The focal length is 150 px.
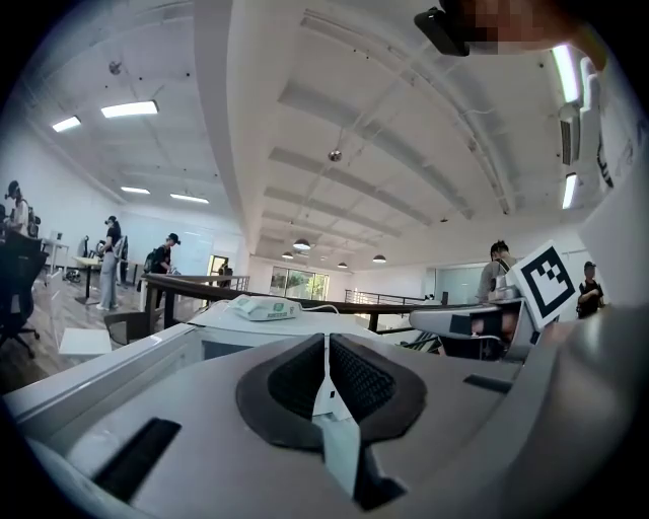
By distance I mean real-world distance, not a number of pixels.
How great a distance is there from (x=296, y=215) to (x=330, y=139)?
3437mm

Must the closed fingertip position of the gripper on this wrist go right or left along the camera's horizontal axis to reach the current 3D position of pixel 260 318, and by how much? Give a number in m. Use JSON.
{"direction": "left", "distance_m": 0.167}

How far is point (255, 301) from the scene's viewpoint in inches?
13.75

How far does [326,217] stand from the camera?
559.5cm

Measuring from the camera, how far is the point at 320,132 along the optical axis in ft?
7.77

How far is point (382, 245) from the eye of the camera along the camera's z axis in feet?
21.55

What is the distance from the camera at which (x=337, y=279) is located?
670.3 centimetres

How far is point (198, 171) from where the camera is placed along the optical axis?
3360mm

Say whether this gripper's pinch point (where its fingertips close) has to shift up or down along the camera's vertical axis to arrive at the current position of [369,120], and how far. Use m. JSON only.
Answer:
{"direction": "up", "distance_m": 2.246}

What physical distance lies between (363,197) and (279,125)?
2914 mm

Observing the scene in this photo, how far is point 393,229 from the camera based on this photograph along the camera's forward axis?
6007 millimetres

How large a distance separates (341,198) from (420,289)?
4.46 metres

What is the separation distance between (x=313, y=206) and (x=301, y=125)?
8.901 ft

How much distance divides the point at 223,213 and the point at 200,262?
1.80 metres

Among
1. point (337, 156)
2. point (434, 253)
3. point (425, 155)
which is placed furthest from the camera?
point (434, 253)

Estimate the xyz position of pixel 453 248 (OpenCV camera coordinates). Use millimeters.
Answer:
(4368, -328, 4348)

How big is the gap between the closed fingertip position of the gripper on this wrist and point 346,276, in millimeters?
6877

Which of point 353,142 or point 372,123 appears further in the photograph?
point 353,142

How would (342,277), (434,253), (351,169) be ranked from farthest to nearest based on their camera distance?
(342,277) > (434,253) > (351,169)

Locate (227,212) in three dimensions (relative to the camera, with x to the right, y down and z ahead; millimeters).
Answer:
(-3361, -1581, 4605)

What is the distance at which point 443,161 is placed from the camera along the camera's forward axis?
231.2cm

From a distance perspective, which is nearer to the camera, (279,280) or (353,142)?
(353,142)

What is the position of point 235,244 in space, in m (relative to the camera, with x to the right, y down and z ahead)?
(-3.100, -0.470, 4.816)

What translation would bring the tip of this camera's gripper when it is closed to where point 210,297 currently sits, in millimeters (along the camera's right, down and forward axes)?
(-663, 169, 626)

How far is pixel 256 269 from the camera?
5.70 meters

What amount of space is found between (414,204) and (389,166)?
5.960 feet

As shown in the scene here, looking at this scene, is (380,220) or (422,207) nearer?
(422,207)
